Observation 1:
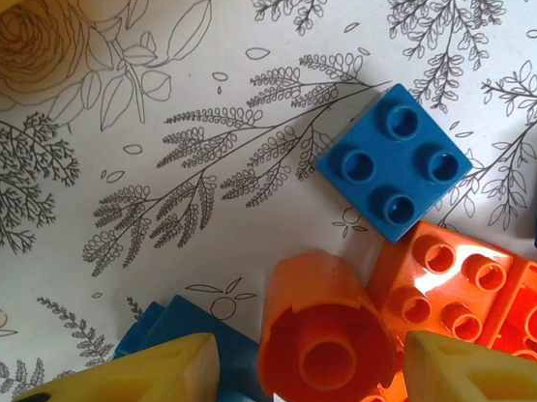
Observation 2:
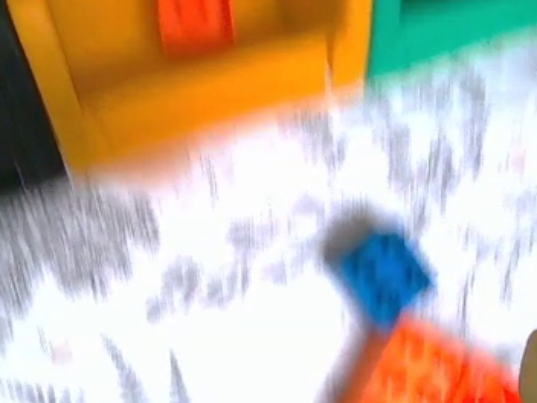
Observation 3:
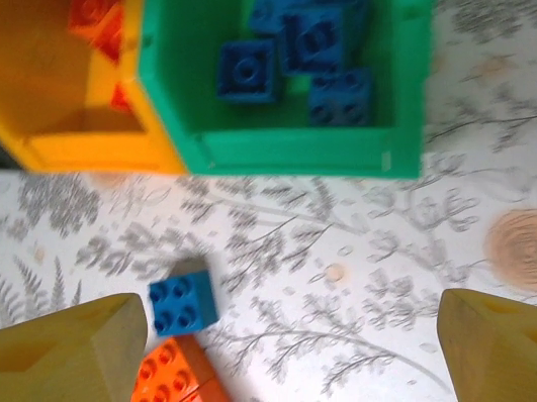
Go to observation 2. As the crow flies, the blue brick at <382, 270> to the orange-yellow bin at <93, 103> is 5 inches.
